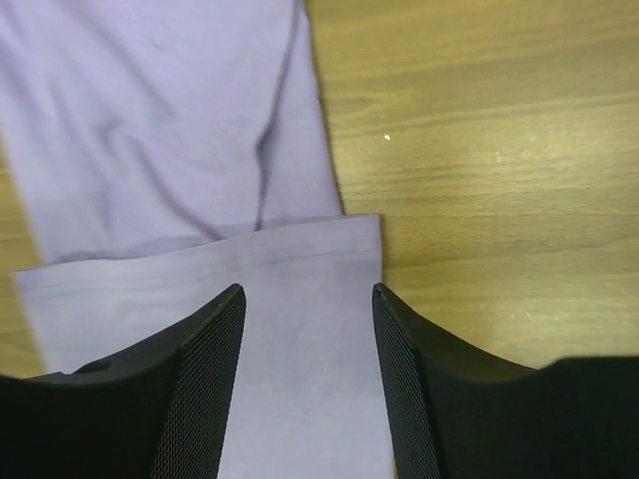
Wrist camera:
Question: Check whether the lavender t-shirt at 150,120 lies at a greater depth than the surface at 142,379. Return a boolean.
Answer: True

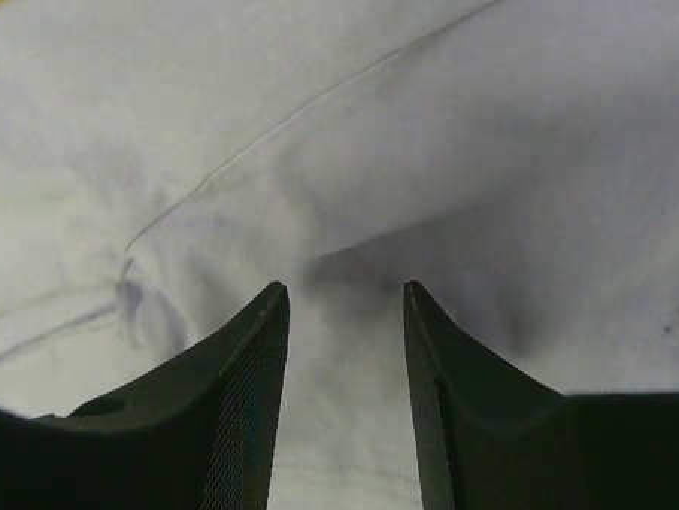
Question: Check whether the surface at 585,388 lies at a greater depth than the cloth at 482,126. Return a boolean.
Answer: True

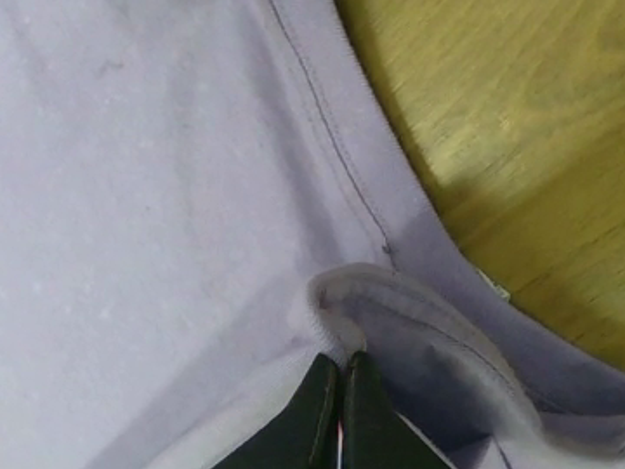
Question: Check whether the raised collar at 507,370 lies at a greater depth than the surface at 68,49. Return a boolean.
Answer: False

